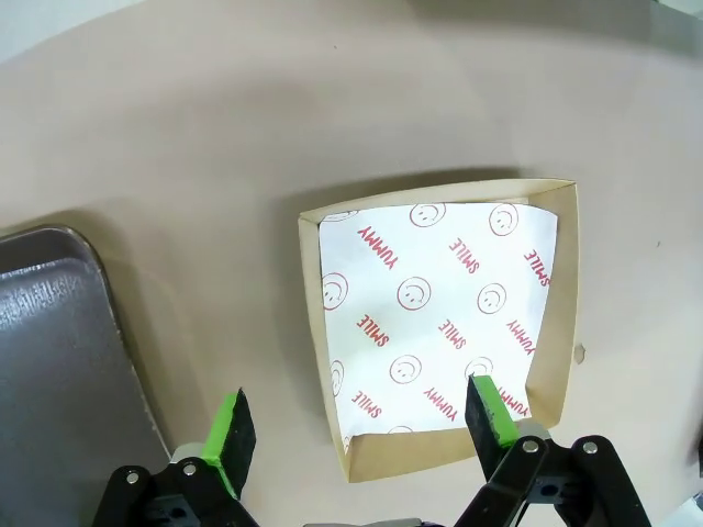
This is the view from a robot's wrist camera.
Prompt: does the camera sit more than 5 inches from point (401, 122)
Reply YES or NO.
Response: YES

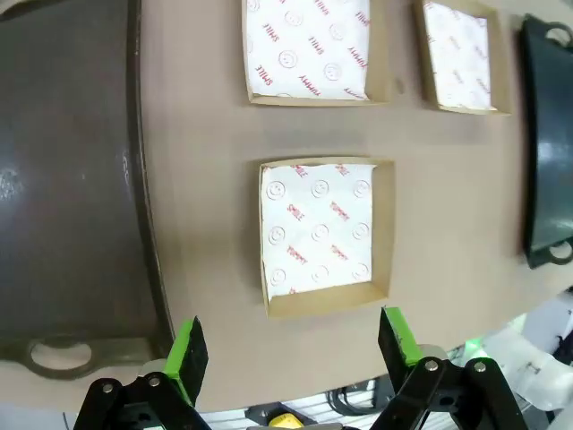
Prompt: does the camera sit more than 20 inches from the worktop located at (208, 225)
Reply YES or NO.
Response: NO

